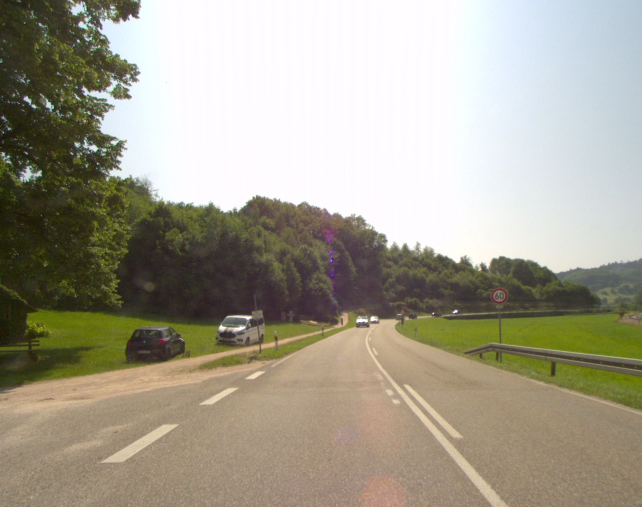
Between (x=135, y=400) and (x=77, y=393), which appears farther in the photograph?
(x=77, y=393)

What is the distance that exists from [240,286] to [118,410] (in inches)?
1873

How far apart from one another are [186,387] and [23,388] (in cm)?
467

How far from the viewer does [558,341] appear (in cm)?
2689

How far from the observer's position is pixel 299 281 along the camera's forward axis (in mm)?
67991

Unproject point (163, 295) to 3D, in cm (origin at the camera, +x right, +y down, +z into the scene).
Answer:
(-2167, 604, 5387)

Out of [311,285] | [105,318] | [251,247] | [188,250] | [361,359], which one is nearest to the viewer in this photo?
[361,359]

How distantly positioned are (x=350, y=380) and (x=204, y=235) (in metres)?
47.1

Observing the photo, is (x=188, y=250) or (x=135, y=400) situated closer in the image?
(x=135, y=400)

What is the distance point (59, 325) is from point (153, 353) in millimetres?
21641

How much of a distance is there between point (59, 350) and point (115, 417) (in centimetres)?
1525

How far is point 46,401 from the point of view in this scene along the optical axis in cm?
874

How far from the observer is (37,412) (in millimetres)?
7687

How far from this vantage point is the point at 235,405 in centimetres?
743

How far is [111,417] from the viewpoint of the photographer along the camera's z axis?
6.91 meters

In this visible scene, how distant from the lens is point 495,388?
8.57m

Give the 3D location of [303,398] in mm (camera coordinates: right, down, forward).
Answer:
(-383, 3132, 7941)

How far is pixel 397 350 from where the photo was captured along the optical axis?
19191 millimetres

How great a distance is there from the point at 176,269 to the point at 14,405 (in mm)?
46045

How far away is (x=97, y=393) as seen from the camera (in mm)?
9710

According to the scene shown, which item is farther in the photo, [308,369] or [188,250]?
[188,250]

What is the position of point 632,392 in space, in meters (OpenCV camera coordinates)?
(8.37, 3.67, 9.41)

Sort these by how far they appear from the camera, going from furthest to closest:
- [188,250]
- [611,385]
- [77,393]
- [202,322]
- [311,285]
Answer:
1. [311,285]
2. [188,250]
3. [202,322]
4. [611,385]
5. [77,393]
